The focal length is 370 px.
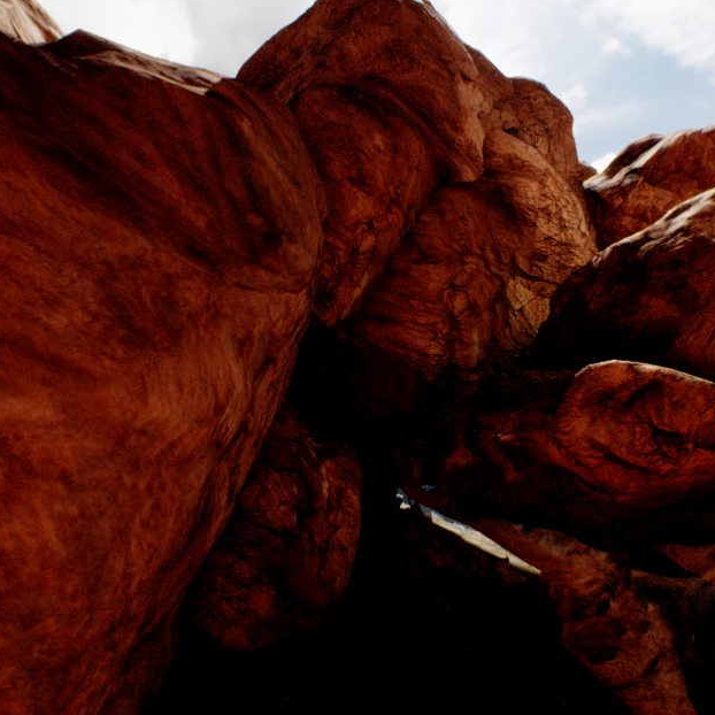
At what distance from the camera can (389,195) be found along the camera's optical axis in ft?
52.0

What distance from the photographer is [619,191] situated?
81.7 ft

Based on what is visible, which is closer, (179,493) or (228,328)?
(179,493)

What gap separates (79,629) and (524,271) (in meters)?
20.5

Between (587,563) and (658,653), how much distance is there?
112 inches

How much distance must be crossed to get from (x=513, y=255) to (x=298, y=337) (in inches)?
454

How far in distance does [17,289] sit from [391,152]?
46.1 feet

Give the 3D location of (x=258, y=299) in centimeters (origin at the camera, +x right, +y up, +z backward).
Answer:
(-271, 158, -996)

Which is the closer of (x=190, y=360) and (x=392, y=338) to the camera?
(x=190, y=360)

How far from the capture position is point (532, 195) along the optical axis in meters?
18.3

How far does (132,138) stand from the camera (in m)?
7.96

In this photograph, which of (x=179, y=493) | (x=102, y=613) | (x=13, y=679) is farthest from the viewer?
(x=179, y=493)

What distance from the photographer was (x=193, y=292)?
26.7 ft

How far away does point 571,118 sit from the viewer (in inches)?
1080

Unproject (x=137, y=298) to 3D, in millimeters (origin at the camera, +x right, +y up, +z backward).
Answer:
(-4295, 1154, -7116)

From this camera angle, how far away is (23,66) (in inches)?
290

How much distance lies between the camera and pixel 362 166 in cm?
1516

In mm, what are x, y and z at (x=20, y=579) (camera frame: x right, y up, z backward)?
(-4796, -3157, -5183)

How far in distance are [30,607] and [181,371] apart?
4139 mm

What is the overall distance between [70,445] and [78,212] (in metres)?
4.23

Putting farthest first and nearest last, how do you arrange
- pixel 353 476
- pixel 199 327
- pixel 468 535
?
pixel 468 535 > pixel 353 476 > pixel 199 327

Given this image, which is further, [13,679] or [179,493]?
[179,493]

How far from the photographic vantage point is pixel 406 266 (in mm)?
17011
